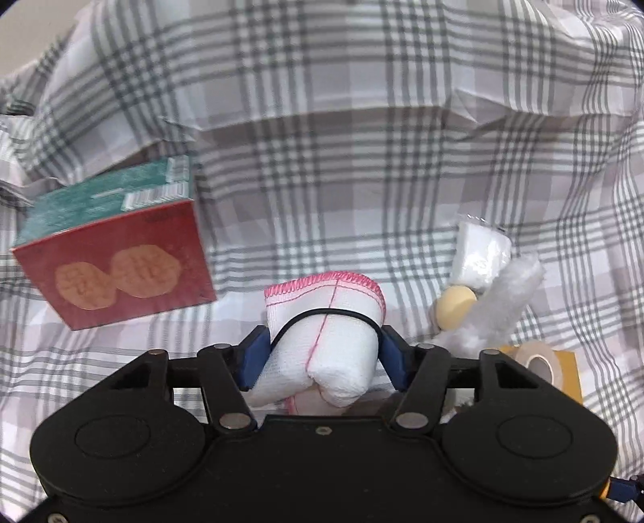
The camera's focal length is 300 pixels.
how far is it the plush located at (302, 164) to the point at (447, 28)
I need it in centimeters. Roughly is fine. Plush not visible
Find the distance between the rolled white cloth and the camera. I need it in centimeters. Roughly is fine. 12 centimetres
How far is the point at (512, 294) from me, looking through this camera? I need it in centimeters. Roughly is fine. 12 centimetres
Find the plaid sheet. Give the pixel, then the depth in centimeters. (362, 141), 20 centimetres
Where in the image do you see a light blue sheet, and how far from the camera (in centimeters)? Not in this picture
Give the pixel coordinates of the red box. (117, 266)
